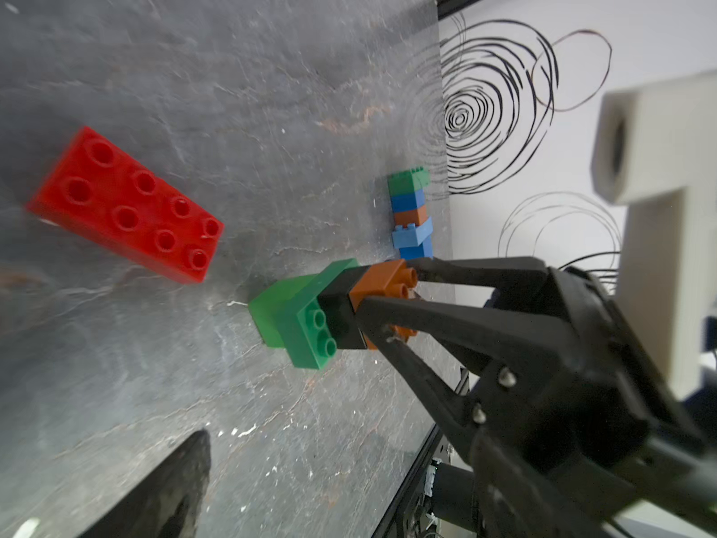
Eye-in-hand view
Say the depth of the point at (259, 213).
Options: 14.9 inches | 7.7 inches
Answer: 7.7 inches
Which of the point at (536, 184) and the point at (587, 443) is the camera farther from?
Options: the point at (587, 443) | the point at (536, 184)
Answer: the point at (536, 184)
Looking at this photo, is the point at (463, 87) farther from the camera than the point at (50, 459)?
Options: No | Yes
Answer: Yes
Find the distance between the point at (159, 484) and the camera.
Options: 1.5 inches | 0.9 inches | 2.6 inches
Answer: 2.6 inches
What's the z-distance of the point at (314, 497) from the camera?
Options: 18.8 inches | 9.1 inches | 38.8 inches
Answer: 9.1 inches
